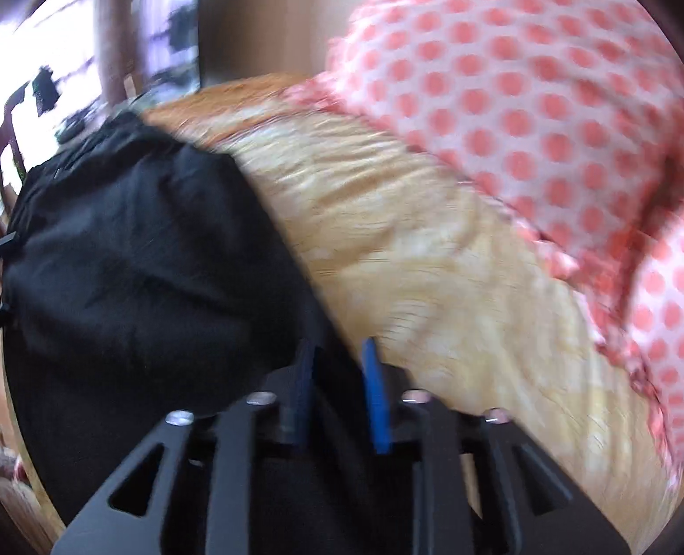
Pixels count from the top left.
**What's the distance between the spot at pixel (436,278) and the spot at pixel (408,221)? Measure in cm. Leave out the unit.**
4.7

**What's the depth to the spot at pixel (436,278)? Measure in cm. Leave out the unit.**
15.5

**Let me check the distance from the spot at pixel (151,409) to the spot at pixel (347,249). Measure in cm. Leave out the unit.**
13.3

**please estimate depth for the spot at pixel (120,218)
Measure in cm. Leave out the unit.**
13.4

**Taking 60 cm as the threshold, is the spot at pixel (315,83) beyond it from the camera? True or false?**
false

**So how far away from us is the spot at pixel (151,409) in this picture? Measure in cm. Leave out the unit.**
8.6

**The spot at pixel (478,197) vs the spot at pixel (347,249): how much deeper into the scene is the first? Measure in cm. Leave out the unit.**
5.5

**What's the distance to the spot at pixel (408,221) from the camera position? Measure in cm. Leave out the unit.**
18.0

